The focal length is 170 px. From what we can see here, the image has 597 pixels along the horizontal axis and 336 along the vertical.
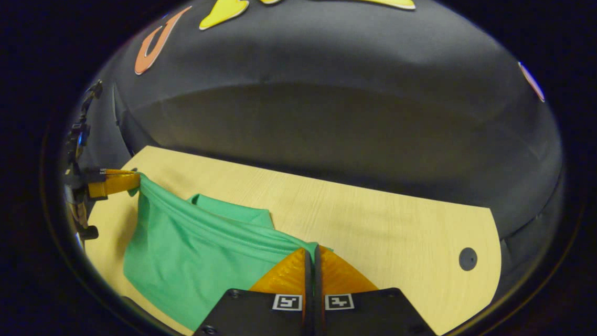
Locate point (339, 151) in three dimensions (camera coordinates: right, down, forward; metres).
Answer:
(0.065, -0.029, 0.261)

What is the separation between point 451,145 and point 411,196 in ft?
0.47

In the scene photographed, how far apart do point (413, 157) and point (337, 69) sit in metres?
0.18

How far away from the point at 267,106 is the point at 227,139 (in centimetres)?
12.8

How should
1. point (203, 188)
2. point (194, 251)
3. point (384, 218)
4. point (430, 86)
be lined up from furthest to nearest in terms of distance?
point (203, 188)
point (384, 218)
point (194, 251)
point (430, 86)

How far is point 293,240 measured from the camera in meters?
0.16

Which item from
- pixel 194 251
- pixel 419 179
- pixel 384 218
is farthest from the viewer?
pixel 419 179

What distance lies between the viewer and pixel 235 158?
1.149 feet

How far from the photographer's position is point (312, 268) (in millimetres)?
99

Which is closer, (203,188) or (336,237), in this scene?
(336,237)

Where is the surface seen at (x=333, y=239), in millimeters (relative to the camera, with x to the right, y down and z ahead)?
(43, 102, 193)

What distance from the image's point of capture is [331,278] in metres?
0.08

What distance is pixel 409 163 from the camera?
0.23m

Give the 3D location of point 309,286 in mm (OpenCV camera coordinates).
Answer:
(5, 78, 75)

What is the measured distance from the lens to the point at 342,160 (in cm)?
27.1

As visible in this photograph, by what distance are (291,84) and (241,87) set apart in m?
0.09

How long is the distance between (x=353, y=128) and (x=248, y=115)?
0.17m

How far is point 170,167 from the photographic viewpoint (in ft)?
1.11

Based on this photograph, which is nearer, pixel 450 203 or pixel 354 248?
pixel 354 248

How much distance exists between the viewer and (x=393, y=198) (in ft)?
0.81

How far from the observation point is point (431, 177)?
0.749 ft

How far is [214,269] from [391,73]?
0.35 m

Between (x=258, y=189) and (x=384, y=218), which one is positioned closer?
(x=384, y=218)
